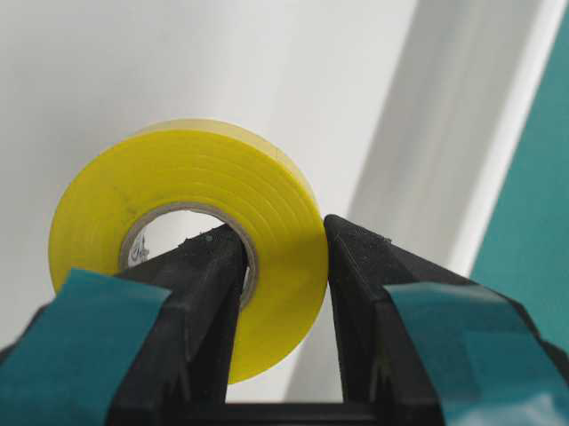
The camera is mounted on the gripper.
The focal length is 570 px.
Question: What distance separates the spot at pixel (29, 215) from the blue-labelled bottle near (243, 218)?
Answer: I can't answer that: there isn't a blue-labelled bottle in the photo.

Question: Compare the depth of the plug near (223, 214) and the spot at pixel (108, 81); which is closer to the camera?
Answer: I can't answer that: there isn't a plug in the photo.

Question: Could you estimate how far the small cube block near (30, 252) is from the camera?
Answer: I can't see the small cube block here.

Question: So how far away from us is the spot at pixel (28, 195) in this picture?
Answer: 0.226 m.

